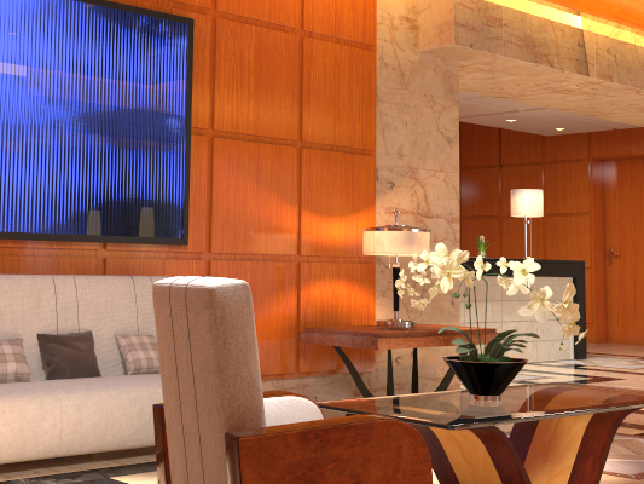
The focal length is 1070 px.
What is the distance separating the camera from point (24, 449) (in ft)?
17.0

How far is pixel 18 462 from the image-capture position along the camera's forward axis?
548cm

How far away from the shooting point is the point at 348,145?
7849 millimetres

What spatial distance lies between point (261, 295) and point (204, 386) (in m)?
4.32

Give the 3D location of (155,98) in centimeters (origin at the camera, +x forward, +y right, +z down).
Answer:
(656, -104, -89)

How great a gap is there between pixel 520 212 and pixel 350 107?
525 centimetres

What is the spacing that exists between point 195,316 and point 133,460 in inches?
115

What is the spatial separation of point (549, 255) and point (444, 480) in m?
12.4

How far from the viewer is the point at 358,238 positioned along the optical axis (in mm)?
7910

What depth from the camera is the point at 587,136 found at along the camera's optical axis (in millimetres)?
15918

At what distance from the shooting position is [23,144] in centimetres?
592

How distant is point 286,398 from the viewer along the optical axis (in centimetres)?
348

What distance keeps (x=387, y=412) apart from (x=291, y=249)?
359cm

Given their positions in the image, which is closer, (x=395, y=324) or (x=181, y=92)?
(x=181, y=92)

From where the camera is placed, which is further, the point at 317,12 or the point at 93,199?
the point at 317,12

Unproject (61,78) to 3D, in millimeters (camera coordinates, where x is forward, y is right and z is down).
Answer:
(6092, -1513, -945)

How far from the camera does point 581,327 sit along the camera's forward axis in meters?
12.8

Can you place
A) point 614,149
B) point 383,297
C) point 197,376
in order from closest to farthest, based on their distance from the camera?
point 197,376
point 383,297
point 614,149

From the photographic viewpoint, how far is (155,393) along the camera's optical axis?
573 cm

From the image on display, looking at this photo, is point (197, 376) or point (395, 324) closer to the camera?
point (197, 376)

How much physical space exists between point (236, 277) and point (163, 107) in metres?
1.25

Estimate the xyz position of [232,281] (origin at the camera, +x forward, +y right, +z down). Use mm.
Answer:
(2869, -239, 103)

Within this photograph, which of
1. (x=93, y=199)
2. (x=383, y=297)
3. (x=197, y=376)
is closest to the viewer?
(x=197, y=376)
